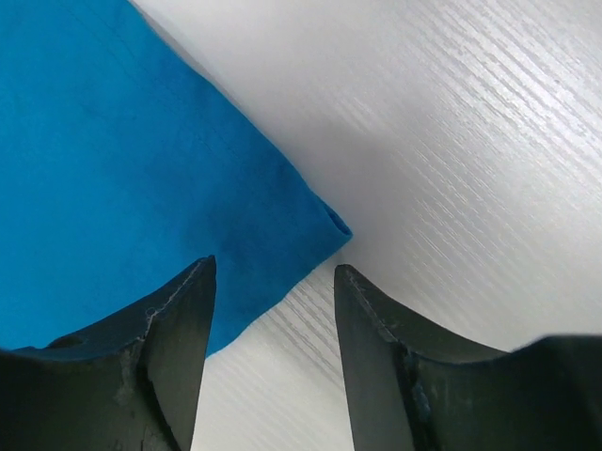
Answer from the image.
From this vantage point, how far off is the spot at pixel column 433, row 240? [mm] -> 143 mm
How far into the scene is the spot at pixel column 574, row 98, counting from the camera? [mm] -> 121 mm
How much farther away does the spot at pixel column 73, row 60 sit than the spot at pixel column 594, row 79? [mm] -> 36 mm
Report the point-to-point distance between the spot at pixel column 451, row 300 and the spot at pixel column 73, row 60. [mm] -> 170 mm
quick q: the spot at pixel column 197, row 337 under 200 mm from the cam? (Y/N) -> Y
Check which of the spot at pixel column 451, row 300 and the spot at pixel column 62, row 296 is farther from the camera. -> the spot at pixel column 62, row 296
From the spot at pixel column 594, row 79, how far is the spot at pixel column 433, row 240? [mm] -> 65 mm
